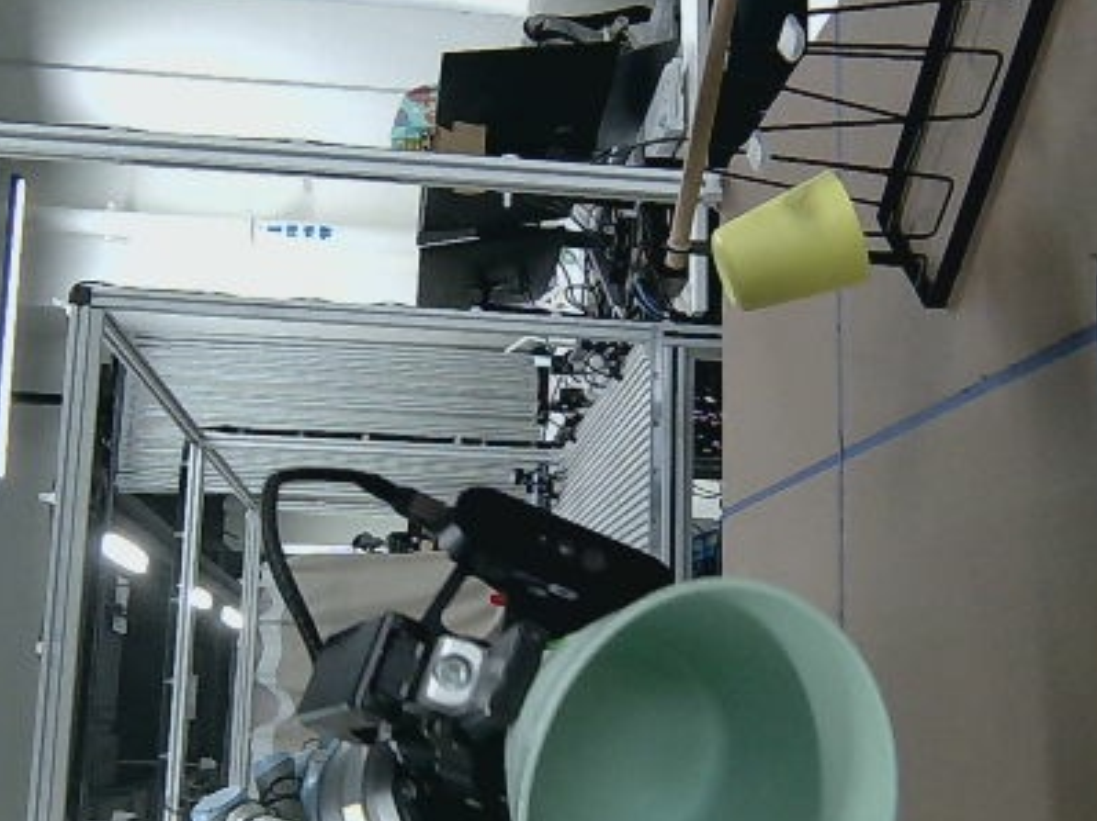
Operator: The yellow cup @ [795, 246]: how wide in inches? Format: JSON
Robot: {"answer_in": 2.6}
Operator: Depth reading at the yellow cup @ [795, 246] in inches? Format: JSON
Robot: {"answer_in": 31.7}
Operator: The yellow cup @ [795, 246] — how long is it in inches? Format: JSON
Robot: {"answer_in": 3.7}
